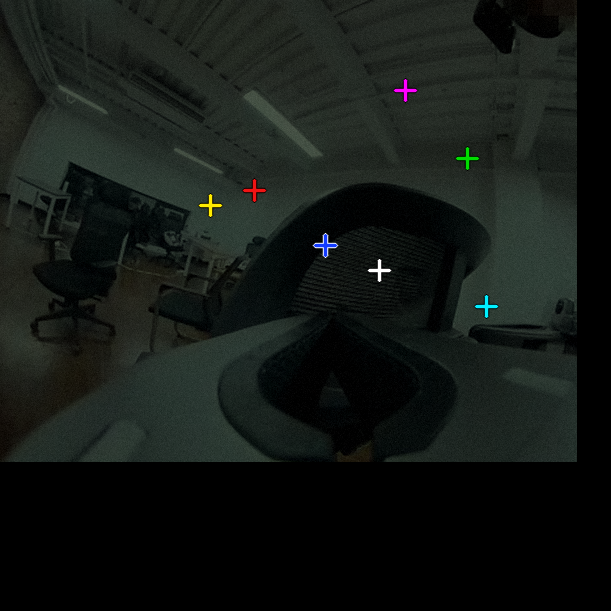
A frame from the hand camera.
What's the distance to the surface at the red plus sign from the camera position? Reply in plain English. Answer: From the lens, the surface at the red plus sign is about 16.1 feet away.
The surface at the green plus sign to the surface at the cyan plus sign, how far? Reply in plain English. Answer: As the crow flies, the surface at the green plus sign to the surface at the cyan plus sign is 5.9 feet.
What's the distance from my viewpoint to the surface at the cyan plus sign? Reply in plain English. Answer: The camera is separated from the surface at the cyan plus sign by 4.1 feet.
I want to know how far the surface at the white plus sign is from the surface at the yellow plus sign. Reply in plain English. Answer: In the real scene, the surface at the white plus sign and the surface at the yellow plus sign are separated by 17.8 feet, point to point.
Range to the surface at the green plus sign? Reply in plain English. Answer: From the viewpoint of this photo, the surface at the green plus sign is 5.7 feet away.
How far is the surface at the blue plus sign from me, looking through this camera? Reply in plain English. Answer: In this image, the depth of the surface at the blue plus sign is roughly 0.5 feet.
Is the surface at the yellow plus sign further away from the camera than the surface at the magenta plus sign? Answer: Yes
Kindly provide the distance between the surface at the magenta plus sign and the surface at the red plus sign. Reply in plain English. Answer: Measured point to point, the surface at the magenta plus sign and the surface at the red plus sign are 13.4 feet apart.
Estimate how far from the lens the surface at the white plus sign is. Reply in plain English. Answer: The depth of the surface at the white plus sign is 0.5 feet.
